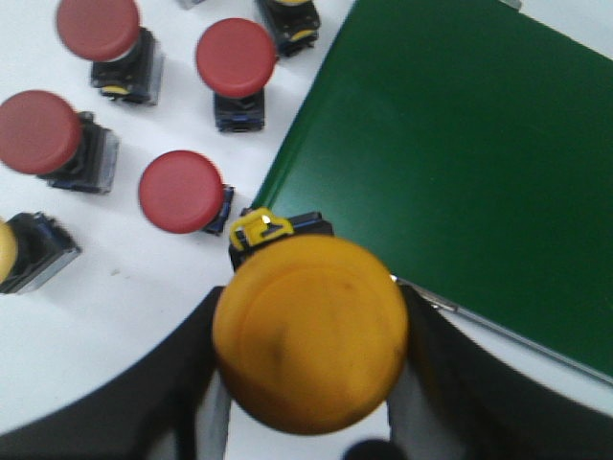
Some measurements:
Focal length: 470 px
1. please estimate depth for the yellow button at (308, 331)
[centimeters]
About 9 cm from the camera.
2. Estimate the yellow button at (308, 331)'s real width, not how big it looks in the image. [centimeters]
I'd estimate 4 cm.
